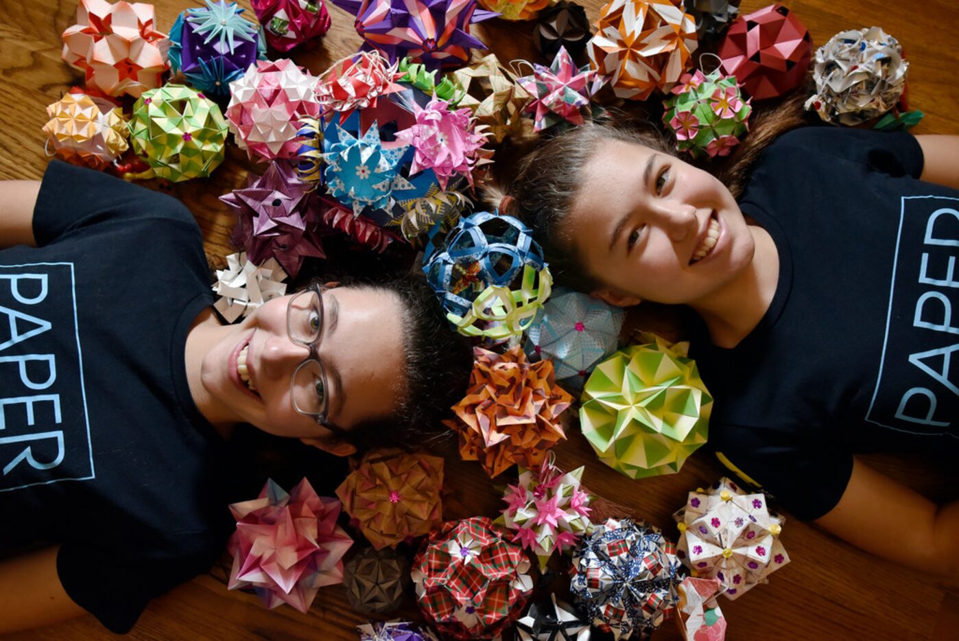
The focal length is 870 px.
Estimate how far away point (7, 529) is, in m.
0.764
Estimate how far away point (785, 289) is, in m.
0.818
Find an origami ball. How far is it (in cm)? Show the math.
Position in the image: (645, 410)
Edges: (619, 470), (677, 344)
Span in the image = √((677 − 619)² + (470 − 344)²) = 139 px
Physical span ≈ 13.0 cm
Depth = focal length × physical span ÷ span in the image = 870 × 13.0 ÷ 139 = 81.4 cm
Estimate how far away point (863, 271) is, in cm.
81.4
